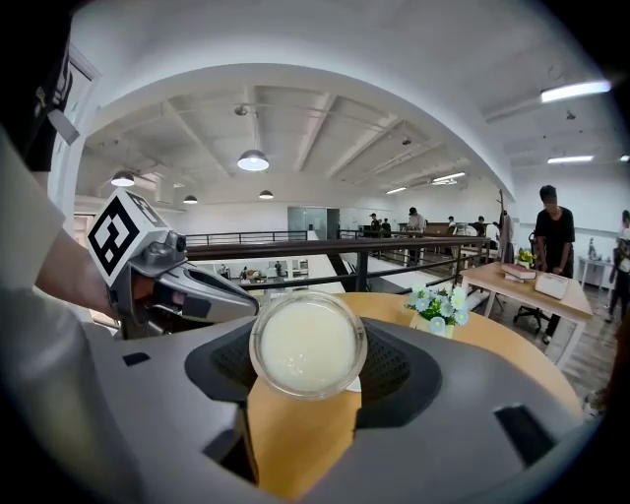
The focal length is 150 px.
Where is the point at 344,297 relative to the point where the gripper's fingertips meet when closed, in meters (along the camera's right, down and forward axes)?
(0.149, 0.172, 0.542)

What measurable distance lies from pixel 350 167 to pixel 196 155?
527.8cm

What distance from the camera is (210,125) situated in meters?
2.408

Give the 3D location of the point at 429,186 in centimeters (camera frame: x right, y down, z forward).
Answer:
(469.6, -248.1, 481.6)

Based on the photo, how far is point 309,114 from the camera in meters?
2.525

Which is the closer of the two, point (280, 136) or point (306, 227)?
point (280, 136)

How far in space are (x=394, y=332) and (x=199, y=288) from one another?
155 millimetres

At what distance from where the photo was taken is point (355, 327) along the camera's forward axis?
0.074m

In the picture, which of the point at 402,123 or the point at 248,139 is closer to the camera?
the point at 402,123

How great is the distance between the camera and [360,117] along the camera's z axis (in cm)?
260.2

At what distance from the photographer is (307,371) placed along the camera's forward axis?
6.3cm

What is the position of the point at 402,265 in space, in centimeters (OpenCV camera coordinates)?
(237.2, 45.1, 358.6)

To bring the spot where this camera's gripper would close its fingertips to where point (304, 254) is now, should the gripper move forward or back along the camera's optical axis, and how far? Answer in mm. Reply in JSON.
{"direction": "forward", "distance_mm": 702}

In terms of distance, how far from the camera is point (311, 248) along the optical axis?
31.59 inches

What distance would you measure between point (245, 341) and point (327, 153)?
537.3 centimetres

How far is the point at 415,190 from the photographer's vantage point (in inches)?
213.17

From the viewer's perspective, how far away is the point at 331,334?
0.072 meters

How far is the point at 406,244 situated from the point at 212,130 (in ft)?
14.668

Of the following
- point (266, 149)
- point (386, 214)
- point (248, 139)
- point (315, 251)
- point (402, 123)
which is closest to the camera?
point (315, 251)

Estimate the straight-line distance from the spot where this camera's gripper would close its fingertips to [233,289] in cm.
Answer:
9.2

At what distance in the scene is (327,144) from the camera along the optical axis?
12.650 ft

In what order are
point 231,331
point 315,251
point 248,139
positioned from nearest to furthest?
point 231,331 < point 315,251 < point 248,139

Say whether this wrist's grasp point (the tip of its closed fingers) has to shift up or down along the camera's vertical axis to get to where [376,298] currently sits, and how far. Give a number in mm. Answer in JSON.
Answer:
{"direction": "down", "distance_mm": 174}

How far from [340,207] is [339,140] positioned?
2966 millimetres

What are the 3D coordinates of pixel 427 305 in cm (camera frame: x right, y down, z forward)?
(28.2, 14.1, 29.8)

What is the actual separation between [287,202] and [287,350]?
20.624ft

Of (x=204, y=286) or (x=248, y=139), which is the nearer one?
(x=204, y=286)
